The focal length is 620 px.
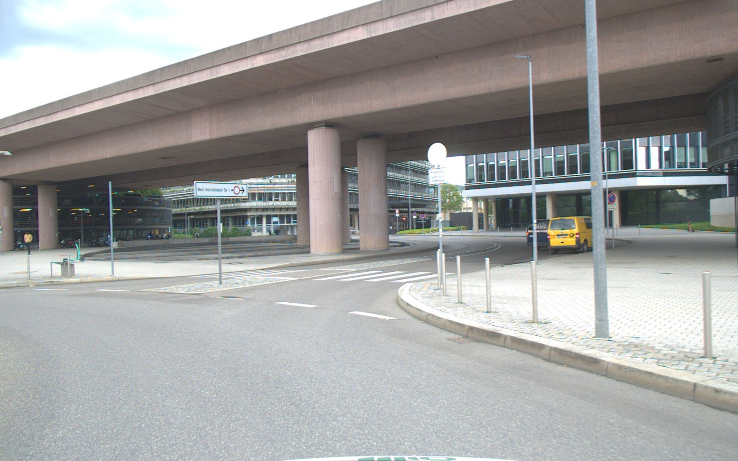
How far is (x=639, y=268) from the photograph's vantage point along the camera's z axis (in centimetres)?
2141

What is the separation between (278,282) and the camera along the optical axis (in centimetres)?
2119

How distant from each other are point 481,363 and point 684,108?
37549 mm

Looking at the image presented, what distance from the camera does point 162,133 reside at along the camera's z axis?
47781 mm

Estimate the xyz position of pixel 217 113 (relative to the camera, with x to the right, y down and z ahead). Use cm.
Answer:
(-1107, -762, 4358)

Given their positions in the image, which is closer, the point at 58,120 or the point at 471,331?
the point at 471,331

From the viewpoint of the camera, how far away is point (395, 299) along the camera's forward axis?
49.5 ft

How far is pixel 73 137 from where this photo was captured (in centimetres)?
5556

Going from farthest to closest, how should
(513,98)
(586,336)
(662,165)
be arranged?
(662,165) → (513,98) → (586,336)

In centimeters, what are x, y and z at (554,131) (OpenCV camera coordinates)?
(1280, -650, 4427)

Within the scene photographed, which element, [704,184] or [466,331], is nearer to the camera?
[466,331]

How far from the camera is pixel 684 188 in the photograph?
7412 cm

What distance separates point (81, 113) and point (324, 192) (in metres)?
23.5

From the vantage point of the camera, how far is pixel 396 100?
112 feet

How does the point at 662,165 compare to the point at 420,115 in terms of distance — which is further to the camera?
the point at 662,165

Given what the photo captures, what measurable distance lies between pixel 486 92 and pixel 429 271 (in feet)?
36.1

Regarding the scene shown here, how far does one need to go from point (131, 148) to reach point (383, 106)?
25.9 m

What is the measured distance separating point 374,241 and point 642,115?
1926 cm

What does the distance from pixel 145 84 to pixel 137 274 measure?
1904 cm

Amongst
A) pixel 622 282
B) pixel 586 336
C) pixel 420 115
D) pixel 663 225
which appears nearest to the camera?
pixel 586 336

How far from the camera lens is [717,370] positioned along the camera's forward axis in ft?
20.1

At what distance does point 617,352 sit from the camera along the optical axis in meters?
7.14

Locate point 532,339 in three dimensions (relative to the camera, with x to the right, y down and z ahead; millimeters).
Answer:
(2072, 1410, 8182)
